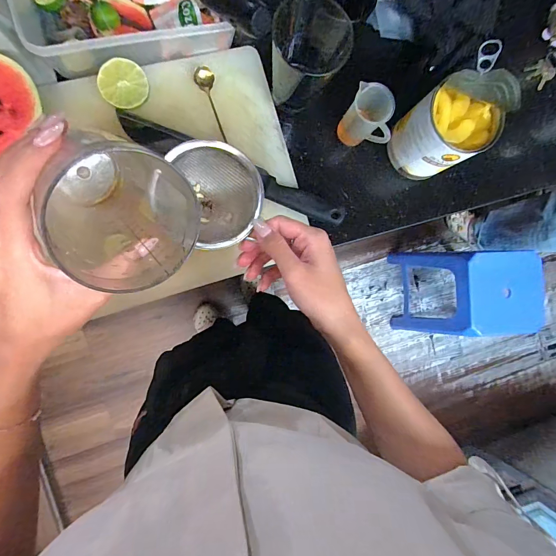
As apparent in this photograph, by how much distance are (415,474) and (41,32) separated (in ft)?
2.181

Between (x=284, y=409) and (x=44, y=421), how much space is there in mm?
1252

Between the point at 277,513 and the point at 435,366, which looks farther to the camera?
the point at 435,366

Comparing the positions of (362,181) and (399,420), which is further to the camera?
(362,181)

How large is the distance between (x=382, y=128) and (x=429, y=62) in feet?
0.479

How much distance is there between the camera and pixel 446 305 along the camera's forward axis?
1.432 meters

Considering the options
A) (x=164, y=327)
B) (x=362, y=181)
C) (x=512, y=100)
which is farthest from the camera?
(x=164, y=327)

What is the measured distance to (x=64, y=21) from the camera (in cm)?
43.9

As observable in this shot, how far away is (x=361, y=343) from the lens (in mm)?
305

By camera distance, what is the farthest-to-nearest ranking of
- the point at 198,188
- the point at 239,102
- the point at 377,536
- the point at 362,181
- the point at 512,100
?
the point at 362,181, the point at 239,102, the point at 512,100, the point at 198,188, the point at 377,536

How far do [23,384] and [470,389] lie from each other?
5.467ft

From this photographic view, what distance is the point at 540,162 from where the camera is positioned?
0.691 metres

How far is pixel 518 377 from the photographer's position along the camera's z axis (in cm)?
153.0

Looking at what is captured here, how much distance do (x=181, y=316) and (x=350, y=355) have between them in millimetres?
1083

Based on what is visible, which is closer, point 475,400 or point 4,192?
point 4,192

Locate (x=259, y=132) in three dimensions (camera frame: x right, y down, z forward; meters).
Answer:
(-0.026, -0.202, 0.475)

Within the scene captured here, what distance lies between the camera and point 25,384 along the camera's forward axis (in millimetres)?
245

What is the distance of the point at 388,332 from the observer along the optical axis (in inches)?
55.73

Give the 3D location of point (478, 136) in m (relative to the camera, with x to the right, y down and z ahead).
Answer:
(0.256, -0.181, 0.437)

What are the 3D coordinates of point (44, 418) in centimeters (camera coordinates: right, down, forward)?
(-81.2, 48.8, 119.1)

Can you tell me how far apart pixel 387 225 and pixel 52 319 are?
0.447m

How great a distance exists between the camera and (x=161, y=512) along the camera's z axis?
0.200 meters

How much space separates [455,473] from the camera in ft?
1.041
